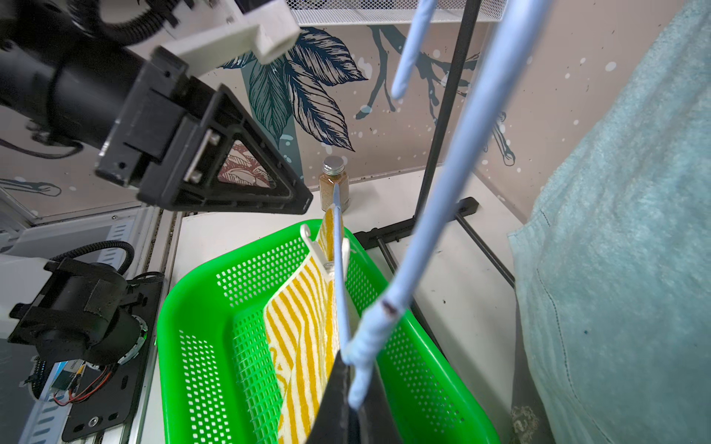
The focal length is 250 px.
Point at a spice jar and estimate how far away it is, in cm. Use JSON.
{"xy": [334, 174], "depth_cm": 47.8}
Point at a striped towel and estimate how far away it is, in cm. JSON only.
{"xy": [300, 310], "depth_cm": 26.1}
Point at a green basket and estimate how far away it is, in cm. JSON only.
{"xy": [218, 378], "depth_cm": 32.5}
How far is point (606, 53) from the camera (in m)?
0.401
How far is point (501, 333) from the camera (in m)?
0.395
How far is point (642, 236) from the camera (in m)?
0.175
